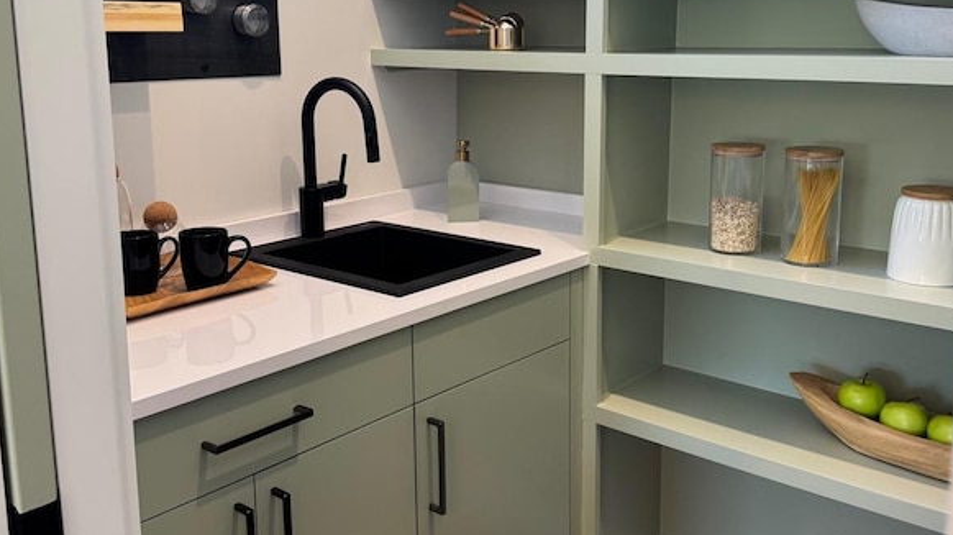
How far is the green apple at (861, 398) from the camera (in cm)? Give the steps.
Opposite edges: (836, 398), (886, 398)
Actual size ≈ 9.9 cm
Size in pixels = 886 - 836 = 50 px
Focal length ≈ 1000 px
Depth = focal length · actual size / size in pixels = 1000 · 9.9 / 50 = 198.0 cm
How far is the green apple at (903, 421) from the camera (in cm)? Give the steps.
Opposite edges: (880, 410), (928, 423)
Actual size ≈ 9.4 cm
Size in pixels = √((928 - 880)² + (423 - 410)²) = 50 px
Depth = focal length · actual size / size in pixels = 1000 · 9.4 / 50 = 188.0 cm
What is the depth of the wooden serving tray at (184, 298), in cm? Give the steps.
Opposite edges: (124, 307), (275, 268)
Actual size ≈ 28.7 cm
Size in pixels = √((275 - 124)² + (307 - 268)²) = 156 px
Depth = focal length · actual size / size in pixels = 1000 · 28.7 / 156 = 184.0 cm
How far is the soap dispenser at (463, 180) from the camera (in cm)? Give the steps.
Opposite edges: (463, 139), (463, 221)
Actual size ≈ 19.6 cm
Size in pixels = 221 - 139 = 82 px
Depth = focal length · actual size / size in pixels = 1000 · 19.6 / 82 = 239.0 cm
